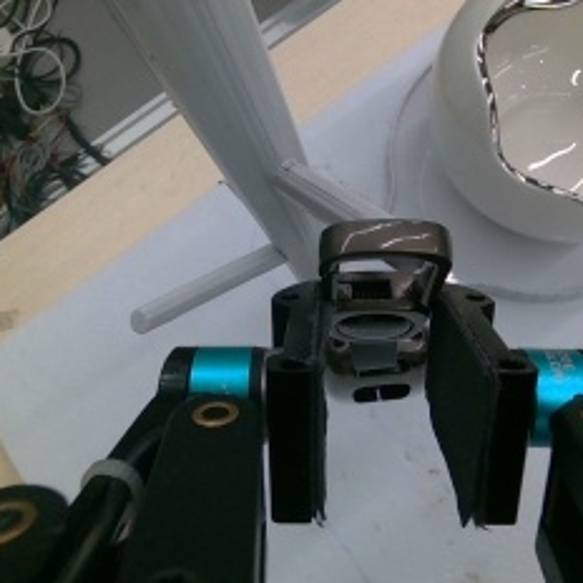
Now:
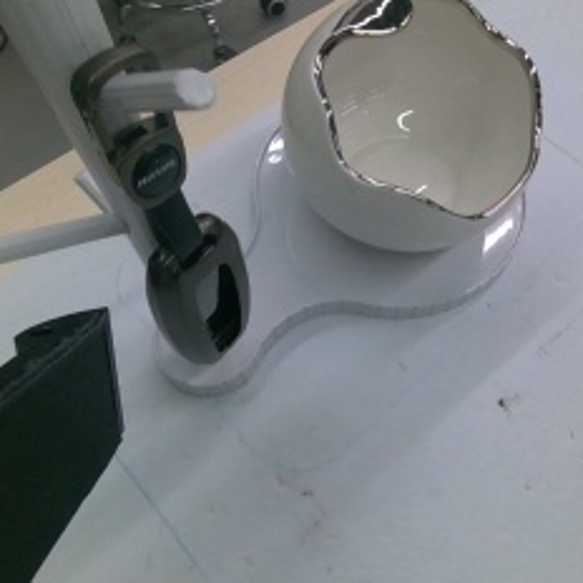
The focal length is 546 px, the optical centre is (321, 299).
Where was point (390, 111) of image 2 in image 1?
[554, 69]
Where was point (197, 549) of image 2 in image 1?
[330, 511]
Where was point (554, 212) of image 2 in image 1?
out of view
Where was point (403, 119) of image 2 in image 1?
[568, 78]
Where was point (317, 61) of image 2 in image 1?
[481, 40]
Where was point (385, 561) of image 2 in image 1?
[505, 543]
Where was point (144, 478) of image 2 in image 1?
hidden
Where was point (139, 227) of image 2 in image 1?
[303, 263]
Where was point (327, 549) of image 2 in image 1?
[450, 525]
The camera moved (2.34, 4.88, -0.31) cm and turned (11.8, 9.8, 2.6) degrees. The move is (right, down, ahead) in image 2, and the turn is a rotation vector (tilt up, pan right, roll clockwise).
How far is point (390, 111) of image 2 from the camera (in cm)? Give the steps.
Same point in image 1: (554, 69)
Lens distortion: small
Without the rotation = (554, 69) rotated by (-11.8, -9.8, -2.6) degrees = (433, 194)
Disparity in y = 194 − 111 = 83 px
Pixels from centre = 194 − 299 = -105 px
Depth = (focal length × move down − pixels from centre × move ahead) / disparity = (546 × 4.88 − (-105) × (-0.31)) / 83 = (2664.48 − 32.55) / 83 = 2631.93 / 83 = 31.7 cm
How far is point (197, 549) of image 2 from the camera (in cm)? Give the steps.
Same point in image 1: (330, 511)
Lens distortion: small
Without the rotation = (330, 511) rotated by (-11.8, -9.8, -2.6) degrees = (245, 659)
Disparity in y = 659 − 549 = 110 px
Pixels from centre = 659 − 299 = 360 px
Depth = (focal length × move down − pixels from centre × move ahead) / disparity = (546 × 4.88 − 360 × (-0.31)) / 110 = (2664.48 − (-111.6)) / 110 = 2776.08 / 110 = 25.2 cm
